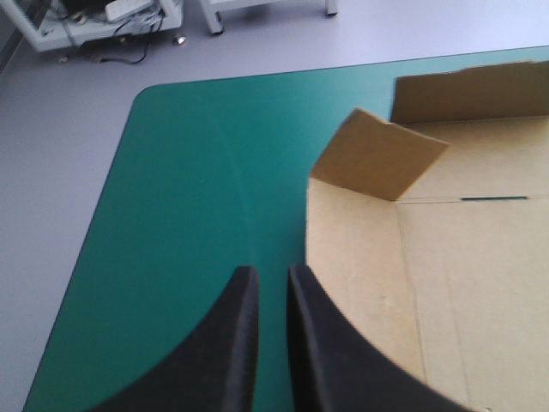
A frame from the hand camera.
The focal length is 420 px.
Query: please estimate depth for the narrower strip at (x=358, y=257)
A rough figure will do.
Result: ~0.4 metres.
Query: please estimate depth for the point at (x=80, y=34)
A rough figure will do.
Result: ~2.0 metres.
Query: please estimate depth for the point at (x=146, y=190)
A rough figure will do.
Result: ~0.5 metres.
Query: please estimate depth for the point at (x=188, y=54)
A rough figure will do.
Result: ~2.1 metres.
